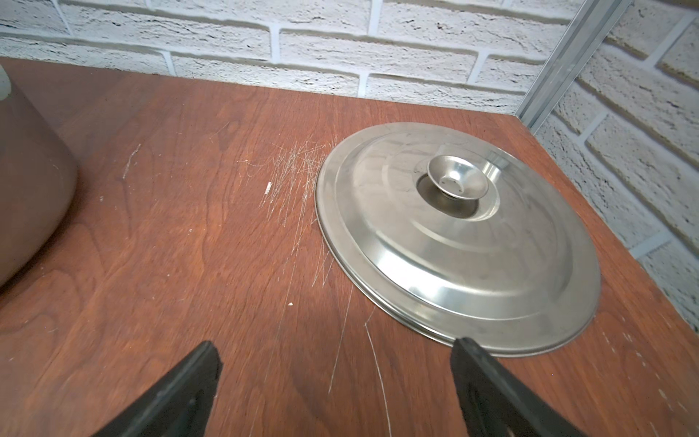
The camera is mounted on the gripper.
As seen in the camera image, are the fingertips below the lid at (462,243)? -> yes
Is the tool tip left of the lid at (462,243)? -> yes
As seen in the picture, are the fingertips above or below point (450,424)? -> above
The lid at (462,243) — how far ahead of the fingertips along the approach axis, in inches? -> 3.8 in
